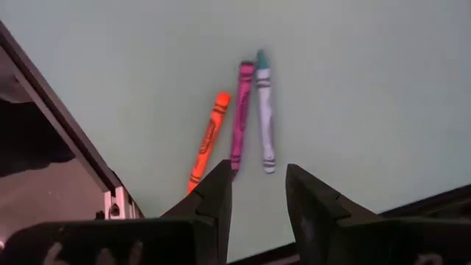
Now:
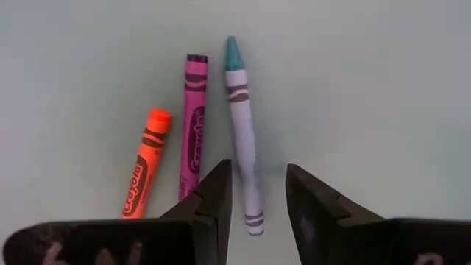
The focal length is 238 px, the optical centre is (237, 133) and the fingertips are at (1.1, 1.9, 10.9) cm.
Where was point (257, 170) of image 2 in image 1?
[271, 130]
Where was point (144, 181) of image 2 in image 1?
[213, 133]
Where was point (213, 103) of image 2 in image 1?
[253, 88]
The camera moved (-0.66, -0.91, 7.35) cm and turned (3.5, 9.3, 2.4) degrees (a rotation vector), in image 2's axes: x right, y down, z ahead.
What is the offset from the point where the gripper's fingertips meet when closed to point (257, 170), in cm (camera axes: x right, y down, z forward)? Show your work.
In image 1: (271, 130)
Lens distortion: small
Corrected for the turn = (271, 130) rotated by (-3.5, -9.3, -2.4) degrees = (232, 144)
Shift in y = 144 - 170 = -26 px
Pixels from centre = 144 - 133 = 11 px
Depth = (focal length * move down - pixels from centre * move ahead) / shift = (238 * (-0.91) - 11 * 7.35) / (-26) = (-216.58 - 80.85) / (-26) = -297.43 / (-26) = 11.4 cm
Right of the camera = (x - centre x) * depth / focal length = (257 - 237) * 11.4 / 238 = 1.0 cm
Down from the camera = (y - centre y) * depth / focal length = (170 - 133) * 11.4 / 238 = 1.8 cm
Offset = (right, down, depth) - fingertips = (1.0, 1.8, 11.4) - (1.1, 1.9, 10.9) = (-0.1, -0.1, 0.5) cm
Would the fingertips close on that exact spot? maybe
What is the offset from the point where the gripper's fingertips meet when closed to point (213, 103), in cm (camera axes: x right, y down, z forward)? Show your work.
In image 1: (253, 88)
Lens distortion: small
Corrected for the turn = (253, 88) rotated by (-3.5, -9.3, -2.4) degrees = (213, 103)
Shift in x = 213 - 213 = 0 px, too small to triangulate
Estimated depth ~ 10.0 cm
Right of the camera = (x - centre x) * depth / focal length = (213 - 237) * 10.0 / 238 = -1.0 cm
Down from the camera = (y - centre y) * depth / focal length = (103 - 133) * 10.0 / 238 = -1.3 cm
Offset = (right, down, depth) - fingertips = (-1.0, -1.3, 10.0) - (1.1, 1.9, 10.9) = (-2.1, -3.2, -0.9) cm
Would the fingertips close on that exact spot? no
